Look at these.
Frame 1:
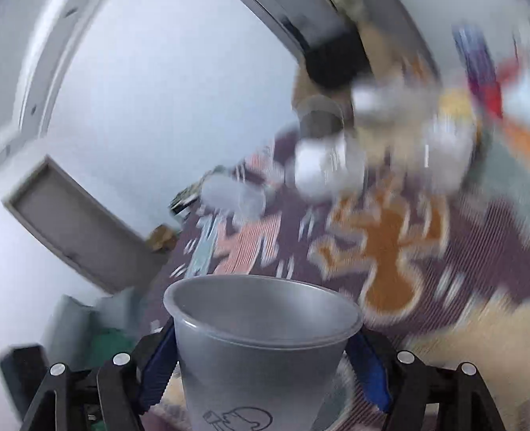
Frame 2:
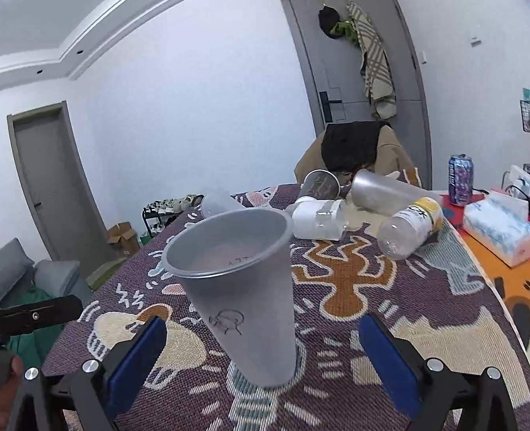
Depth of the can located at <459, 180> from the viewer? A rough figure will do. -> 16 inches.
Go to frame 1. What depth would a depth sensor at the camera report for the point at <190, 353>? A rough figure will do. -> 3 inches.
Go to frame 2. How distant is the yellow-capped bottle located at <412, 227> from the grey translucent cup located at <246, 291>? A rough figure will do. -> 11 inches.
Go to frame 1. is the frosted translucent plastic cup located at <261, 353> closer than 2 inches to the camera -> No.
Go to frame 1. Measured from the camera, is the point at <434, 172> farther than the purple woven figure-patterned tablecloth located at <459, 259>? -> Yes.
